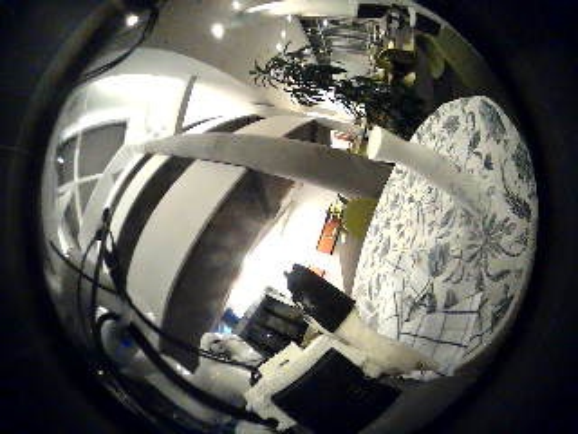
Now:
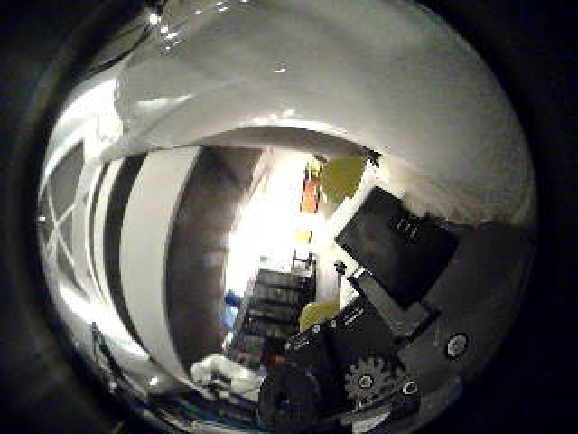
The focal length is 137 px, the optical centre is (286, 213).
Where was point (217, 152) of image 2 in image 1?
[259, 177]
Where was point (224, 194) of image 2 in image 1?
[253, 215]
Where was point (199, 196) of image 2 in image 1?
[233, 210]
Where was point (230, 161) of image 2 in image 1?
[266, 188]
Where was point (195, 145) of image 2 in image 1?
[241, 165]
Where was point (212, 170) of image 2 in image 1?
[248, 192]
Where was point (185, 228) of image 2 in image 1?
[213, 234]
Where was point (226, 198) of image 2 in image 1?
[254, 219]
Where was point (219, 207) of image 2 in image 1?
[246, 225]
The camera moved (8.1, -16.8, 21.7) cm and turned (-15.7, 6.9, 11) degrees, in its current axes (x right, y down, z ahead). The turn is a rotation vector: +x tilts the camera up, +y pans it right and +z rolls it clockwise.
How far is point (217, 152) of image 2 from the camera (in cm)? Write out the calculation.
Match in image 1: (259, 177)
Lens distortion: too large to triangulate
Depth by eye ≈ 173.5 cm
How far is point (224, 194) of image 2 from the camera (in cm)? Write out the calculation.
Match in image 1: (253, 215)
Lens distortion: small
Corrected for the turn = (253, 215) rotated by (15.7, -6.9, -11) degrees = (231, 185)
Disparity in y = 185 - 194 = -9 px, too small to triangulate
Depth by eye ≈ 228.2 cm
